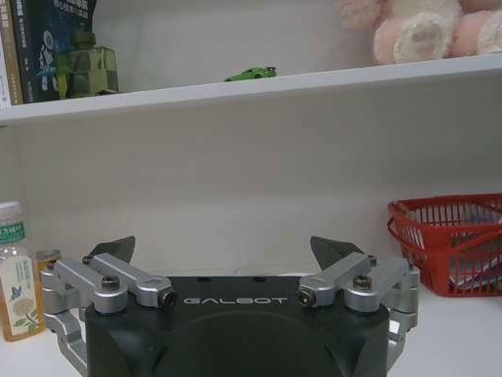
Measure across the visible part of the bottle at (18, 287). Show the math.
Real size: about 20.6 cm
Edges: (4, 202), (26, 336)
Size in the image = sqrt((26 - 4)^2 + (336 - 202)^2) = 136 px
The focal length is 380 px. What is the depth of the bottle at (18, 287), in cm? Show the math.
Depth = focal length * real size / size in the image = 380 * 20.6 / 136 = 57.6 cm
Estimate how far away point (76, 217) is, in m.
0.777
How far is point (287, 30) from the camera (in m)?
0.695
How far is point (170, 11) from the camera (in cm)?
71.3
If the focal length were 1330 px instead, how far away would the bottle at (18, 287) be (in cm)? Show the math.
Depth = focal length * real size / size in the image = 1330 * 20.6 / 136 = 201.5 cm
